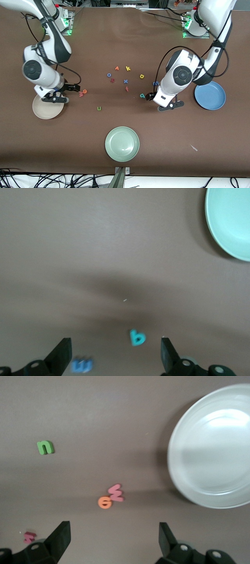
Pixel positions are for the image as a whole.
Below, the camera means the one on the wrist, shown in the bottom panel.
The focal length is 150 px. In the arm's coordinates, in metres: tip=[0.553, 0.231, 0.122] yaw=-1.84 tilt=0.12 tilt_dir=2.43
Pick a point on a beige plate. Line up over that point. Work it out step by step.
Beige plate: at (211, 493)
Going straight down, the gripper lands at: (123, 486)
Offset right in the picture ≈ 0.164 m
Offset up in the picture ≈ -0.011 m
Picture right, in the arm's axes = (cos(yaw), sin(yaw)) = (cos(-1.84), sin(-1.84)) = (-0.266, -0.964)
Picture up, in the arm's axes = (-sin(yaw), cos(yaw)) = (0.964, -0.266)
Move = offset right · picture right + offset up · picture up = 0.164 · (-0.266, -0.964) + (-0.011) · (0.964, -0.266) = (-0.054, -0.155) m
New position = tip + move = (0.553, 0.231) + (-0.054, -0.155) = (0.499, 0.076) m
Distance to move = √((-0.054)² + (-0.155)²) = 0.164 m
Lined up already (within 0.02 m)? 0.164 ≥ 0.02, so no
